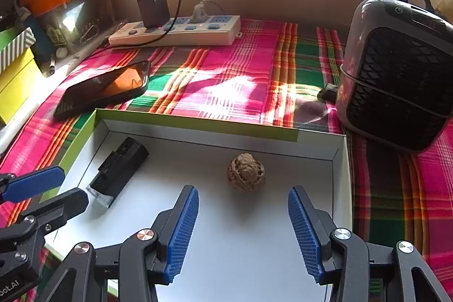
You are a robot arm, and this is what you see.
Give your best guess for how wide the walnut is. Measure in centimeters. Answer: 2.8 cm
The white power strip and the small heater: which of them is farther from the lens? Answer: the white power strip
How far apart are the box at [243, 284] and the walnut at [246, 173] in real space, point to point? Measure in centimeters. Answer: 8.0 cm
